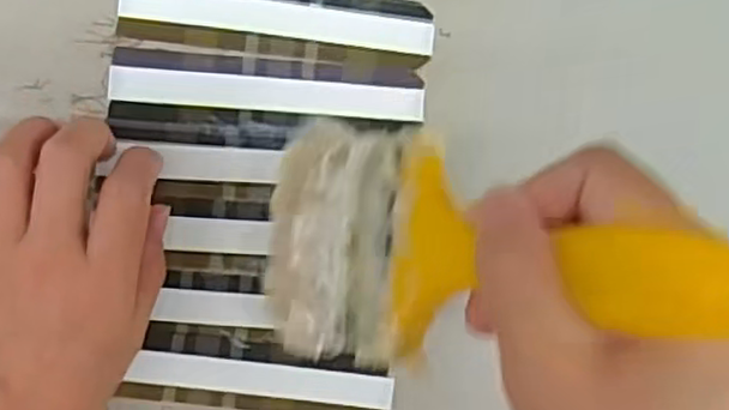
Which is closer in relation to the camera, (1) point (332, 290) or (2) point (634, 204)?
(2) point (634, 204)

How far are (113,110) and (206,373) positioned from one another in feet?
0.406

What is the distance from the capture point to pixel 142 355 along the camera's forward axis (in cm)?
35.2

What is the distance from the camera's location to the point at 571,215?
245mm

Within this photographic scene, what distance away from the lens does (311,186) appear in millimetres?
325

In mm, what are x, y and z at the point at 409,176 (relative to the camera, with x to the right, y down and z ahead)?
(14, -10, 288)

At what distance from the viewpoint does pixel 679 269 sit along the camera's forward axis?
21.3 cm

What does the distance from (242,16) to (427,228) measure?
5.52 inches

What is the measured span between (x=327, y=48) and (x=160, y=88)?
7.9cm

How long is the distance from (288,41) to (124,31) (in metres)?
0.073

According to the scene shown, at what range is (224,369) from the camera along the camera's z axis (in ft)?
1.206

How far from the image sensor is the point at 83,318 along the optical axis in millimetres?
288

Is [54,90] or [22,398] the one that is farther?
[54,90]

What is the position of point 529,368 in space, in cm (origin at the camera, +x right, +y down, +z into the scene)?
(4.2, 4.3, 23.1)

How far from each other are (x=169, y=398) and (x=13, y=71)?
15.9 cm

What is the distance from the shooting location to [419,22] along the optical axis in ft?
1.282

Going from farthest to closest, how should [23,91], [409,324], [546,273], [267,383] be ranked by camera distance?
[267,383]
[23,91]
[409,324]
[546,273]

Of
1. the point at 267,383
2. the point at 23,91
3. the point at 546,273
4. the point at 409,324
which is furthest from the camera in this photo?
the point at 267,383

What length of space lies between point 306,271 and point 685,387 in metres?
0.141

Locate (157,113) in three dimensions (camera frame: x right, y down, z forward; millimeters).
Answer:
(-90, -40, 352)

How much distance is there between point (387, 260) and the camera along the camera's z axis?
0.954ft

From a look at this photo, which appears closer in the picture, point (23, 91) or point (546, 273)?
point (546, 273)

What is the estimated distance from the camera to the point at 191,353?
361 millimetres
